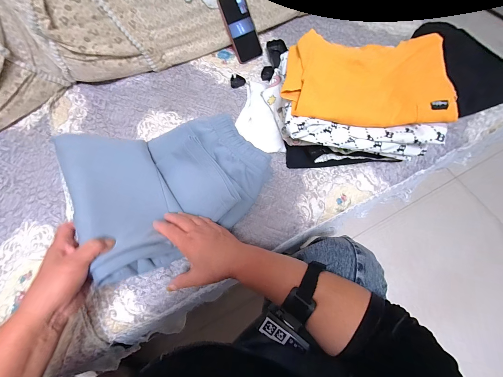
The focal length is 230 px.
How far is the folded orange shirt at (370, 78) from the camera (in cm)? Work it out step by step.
Edge pixels: (281, 92), (457, 96)
True size ≈ 32.2 cm
Apparent size = √((457 - 281)² + (96 - 92)²) = 176 px
Distance from the camera = focal length × true size / apparent size = 230 × 32.2 / 176 = 42.1 cm
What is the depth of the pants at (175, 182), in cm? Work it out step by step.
Edge pixels: (73, 211), (269, 163)
True size ≈ 38.1 cm
Apparent size = √((269 - 73)² + (211 - 163)²) = 202 px
Distance from the camera = focal length × true size / apparent size = 230 × 38.1 / 202 = 43.4 cm
